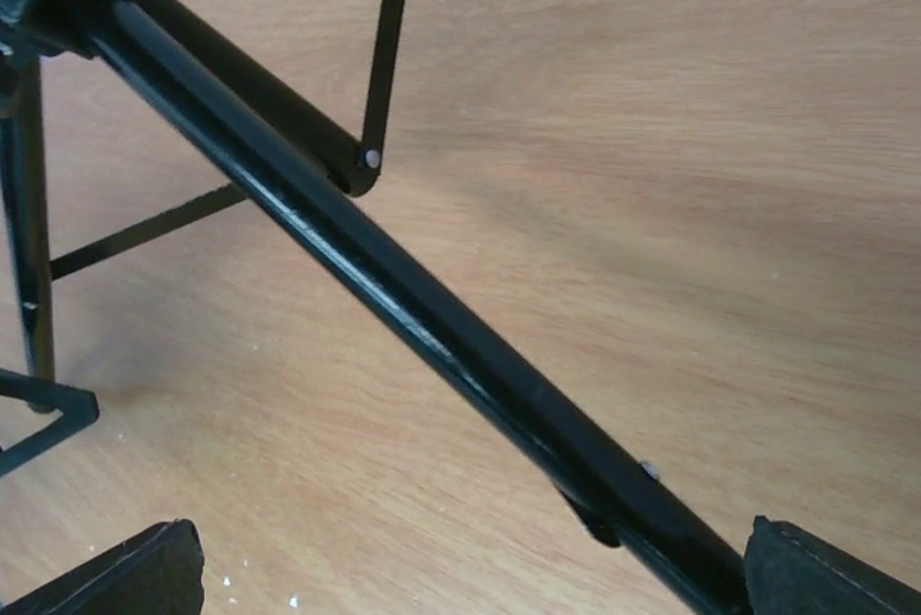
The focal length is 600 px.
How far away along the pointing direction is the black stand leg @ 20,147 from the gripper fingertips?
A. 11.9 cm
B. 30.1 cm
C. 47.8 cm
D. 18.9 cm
A. 11.9 cm

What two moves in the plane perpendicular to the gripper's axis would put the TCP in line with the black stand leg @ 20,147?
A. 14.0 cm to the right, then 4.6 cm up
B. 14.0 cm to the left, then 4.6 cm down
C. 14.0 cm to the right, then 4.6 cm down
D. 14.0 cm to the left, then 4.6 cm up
D. 14.0 cm to the left, then 4.6 cm up

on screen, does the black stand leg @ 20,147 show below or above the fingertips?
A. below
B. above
B. above

